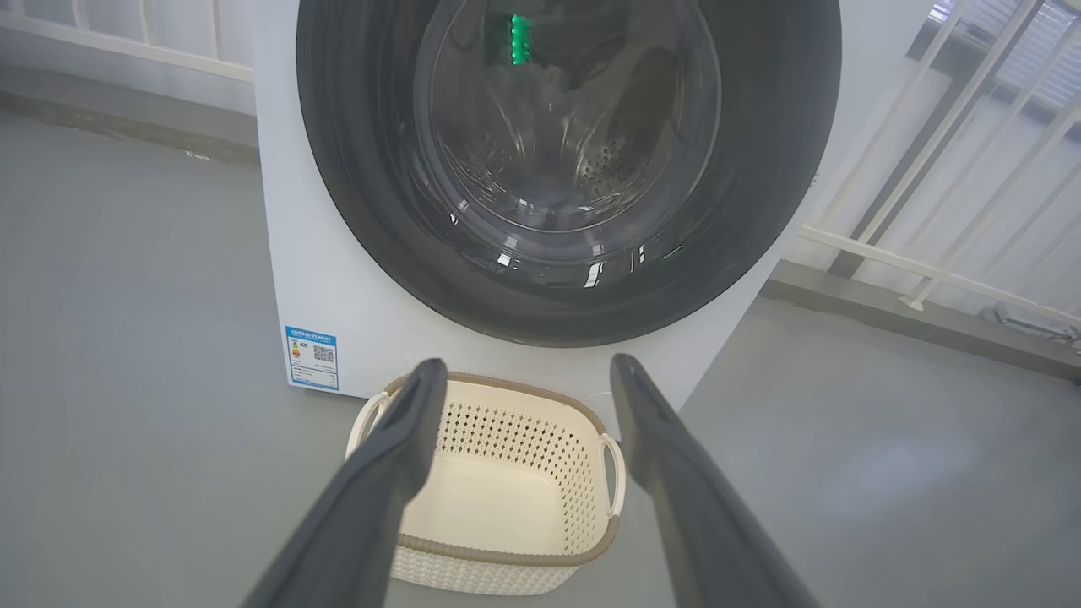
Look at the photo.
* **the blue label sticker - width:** 7 centimeters
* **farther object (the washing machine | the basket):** the basket
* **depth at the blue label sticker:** 53 centimeters
